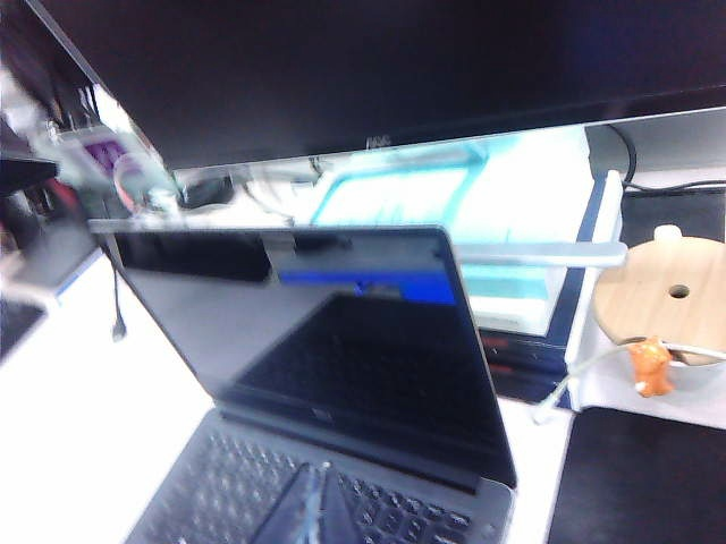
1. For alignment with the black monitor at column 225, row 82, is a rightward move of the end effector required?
No.
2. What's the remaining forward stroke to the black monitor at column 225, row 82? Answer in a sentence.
The forward offset of the black monitor at column 225, row 82 from the gripper's fingertips along the tool axis is 0.372 meters.
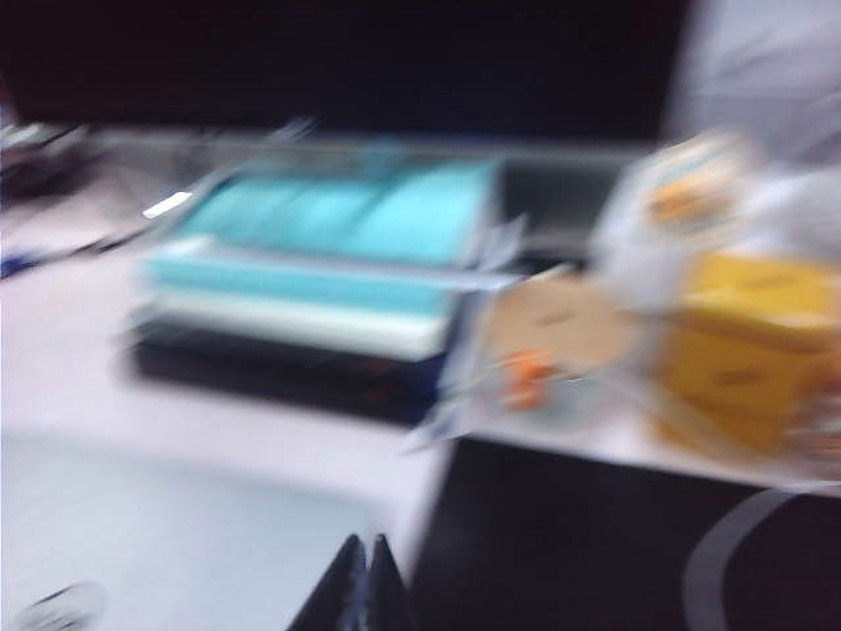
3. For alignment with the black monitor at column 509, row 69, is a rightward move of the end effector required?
Yes.
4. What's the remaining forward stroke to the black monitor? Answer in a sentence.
The forward offset of the black monitor from the gripper's fingertips along the tool axis is 0.328 meters.
